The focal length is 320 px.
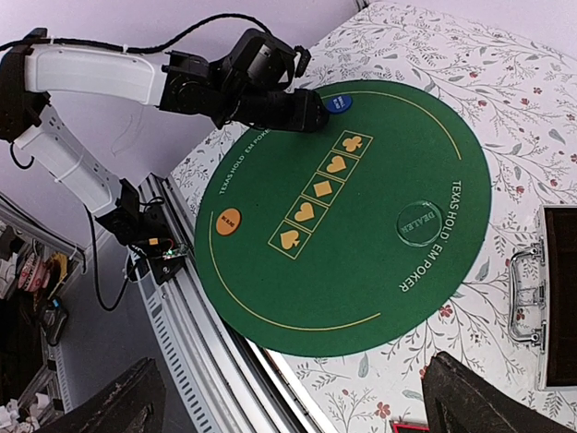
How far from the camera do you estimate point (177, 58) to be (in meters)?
0.34

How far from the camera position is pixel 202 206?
57.2 cm

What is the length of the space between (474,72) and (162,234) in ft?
2.10

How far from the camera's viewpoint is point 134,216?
1.571 feet

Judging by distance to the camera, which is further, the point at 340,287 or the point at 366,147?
the point at 366,147

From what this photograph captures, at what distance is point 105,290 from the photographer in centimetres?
59.8

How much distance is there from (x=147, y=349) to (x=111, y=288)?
0.20 metres

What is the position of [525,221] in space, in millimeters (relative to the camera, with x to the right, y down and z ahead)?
(290, 6, 310)

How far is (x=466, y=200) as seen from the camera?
0.36 metres

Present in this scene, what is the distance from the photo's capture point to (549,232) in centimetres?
26.2

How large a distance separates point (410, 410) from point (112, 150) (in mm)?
744

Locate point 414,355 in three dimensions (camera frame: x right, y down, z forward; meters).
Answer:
(0.139, 0.154, 0.307)

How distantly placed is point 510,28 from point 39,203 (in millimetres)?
1100

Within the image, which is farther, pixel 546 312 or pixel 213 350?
pixel 213 350

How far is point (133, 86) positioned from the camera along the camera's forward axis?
1.050 ft

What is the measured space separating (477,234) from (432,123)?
19.3cm

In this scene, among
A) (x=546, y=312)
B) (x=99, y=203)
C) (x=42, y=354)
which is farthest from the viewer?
(x=42, y=354)

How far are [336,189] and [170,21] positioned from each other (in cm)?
49.5

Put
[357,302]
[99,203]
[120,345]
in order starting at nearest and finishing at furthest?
[357,302]
[99,203]
[120,345]

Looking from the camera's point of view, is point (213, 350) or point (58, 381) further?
point (58, 381)

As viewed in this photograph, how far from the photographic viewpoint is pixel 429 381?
0.304 feet

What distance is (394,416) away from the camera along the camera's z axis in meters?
0.28

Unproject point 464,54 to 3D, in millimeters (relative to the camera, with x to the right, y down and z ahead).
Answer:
(328, -302, 469)
